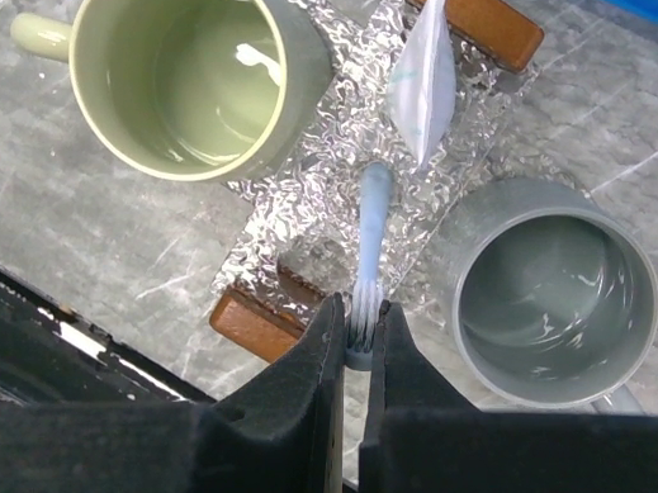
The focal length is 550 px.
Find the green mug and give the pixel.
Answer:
(181, 61)

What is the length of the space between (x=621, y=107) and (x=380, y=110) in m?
0.146

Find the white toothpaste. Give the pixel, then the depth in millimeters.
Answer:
(425,74), 144 millimeters

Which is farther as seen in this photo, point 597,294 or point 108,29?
point 597,294

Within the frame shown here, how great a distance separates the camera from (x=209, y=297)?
1.138ft

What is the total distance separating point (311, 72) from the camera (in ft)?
0.786

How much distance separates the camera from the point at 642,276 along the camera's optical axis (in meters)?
0.225

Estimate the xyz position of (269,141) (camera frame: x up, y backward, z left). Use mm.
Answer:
(44, -232, 24)

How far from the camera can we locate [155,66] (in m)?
0.287

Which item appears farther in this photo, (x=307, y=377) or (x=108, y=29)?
(x=108, y=29)

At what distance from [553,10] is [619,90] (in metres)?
0.057

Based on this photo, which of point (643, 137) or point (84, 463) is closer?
point (84, 463)

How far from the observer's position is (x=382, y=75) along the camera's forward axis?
24.2 cm

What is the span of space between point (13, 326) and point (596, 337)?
350 millimetres

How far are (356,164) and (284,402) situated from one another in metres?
0.183

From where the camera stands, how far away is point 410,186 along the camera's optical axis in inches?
9.93

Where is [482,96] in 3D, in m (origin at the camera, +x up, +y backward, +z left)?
(0.066, -0.238, -0.068)

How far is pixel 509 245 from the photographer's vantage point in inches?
12.10

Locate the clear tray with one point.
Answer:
(302,213)

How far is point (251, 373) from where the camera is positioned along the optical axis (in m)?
0.353

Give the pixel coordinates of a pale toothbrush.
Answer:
(372, 226)
